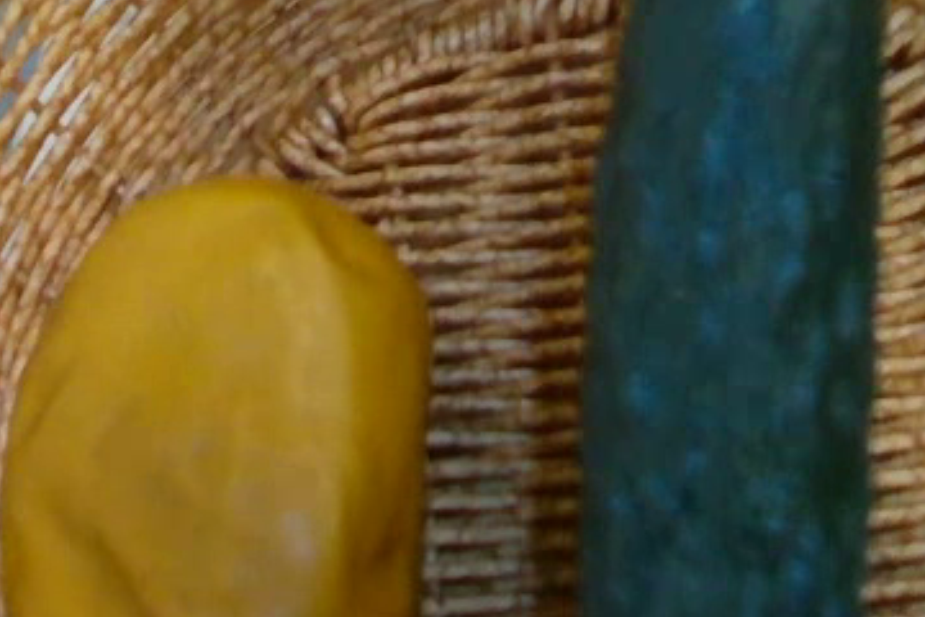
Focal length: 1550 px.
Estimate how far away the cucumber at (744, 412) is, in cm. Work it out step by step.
Physical size ≈ 3.1 cm
Endpoints: (583, 409), (869, 415)
Size in the image = √((869 − 583)² + (415 − 409)²) = 286 px
Depth = focal length × physical size / size in the image = 1550 × 3.1 / 286 = 16.8 cm
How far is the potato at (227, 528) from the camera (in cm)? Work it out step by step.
Physical size ≈ 5.2 cm
Endpoints: (2, 518), (423, 538)
Size in the image = √((423 − 2)² + (538 − 518)²) = 421 px
Depth = focal length × physical size / size in the image = 1550 × 5.2 / 421 = 19.1 cm
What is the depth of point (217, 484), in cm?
18.5
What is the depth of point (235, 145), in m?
0.256
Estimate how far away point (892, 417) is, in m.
0.223
